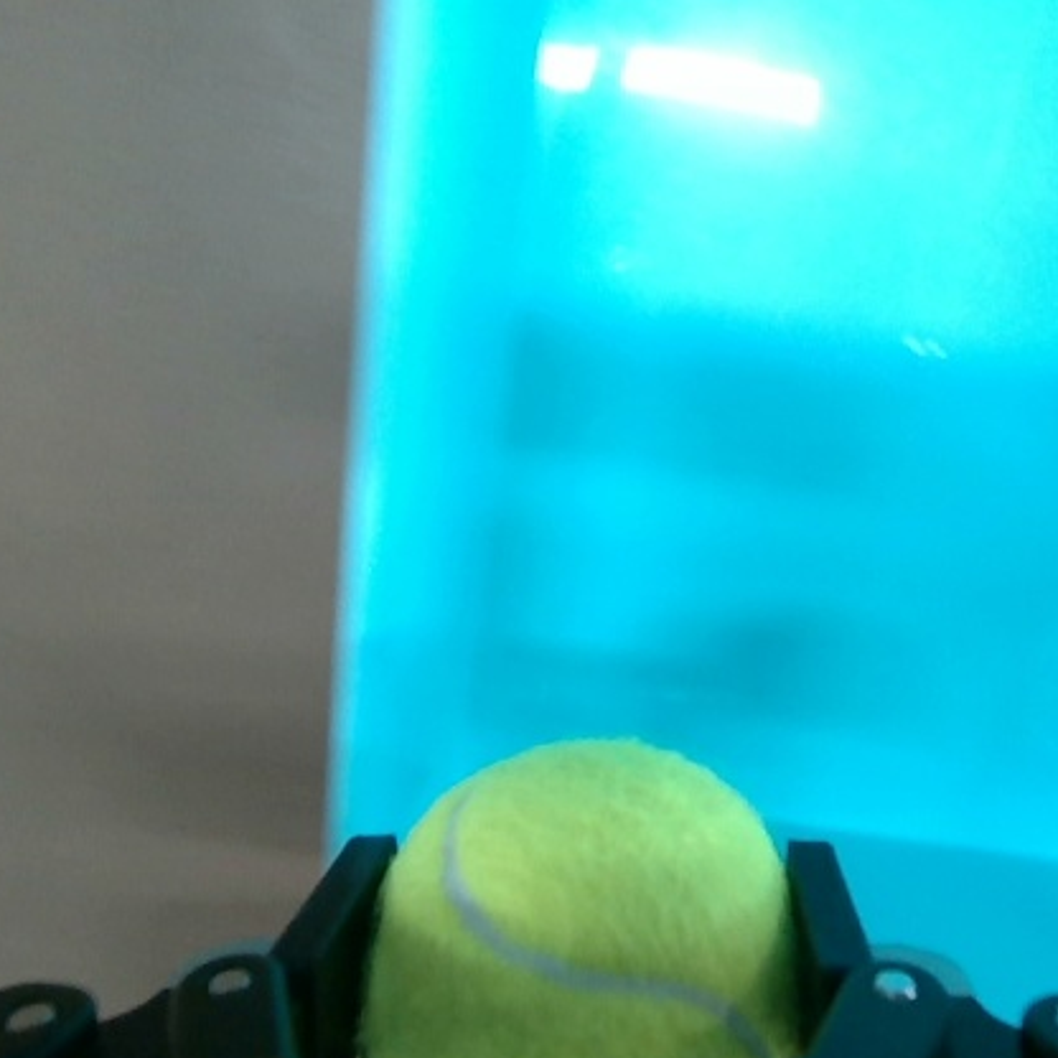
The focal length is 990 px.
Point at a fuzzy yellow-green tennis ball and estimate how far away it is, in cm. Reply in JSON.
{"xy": [581, 977], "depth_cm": 11.6}
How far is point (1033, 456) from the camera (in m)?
0.273
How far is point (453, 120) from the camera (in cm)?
18.6
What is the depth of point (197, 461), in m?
0.272
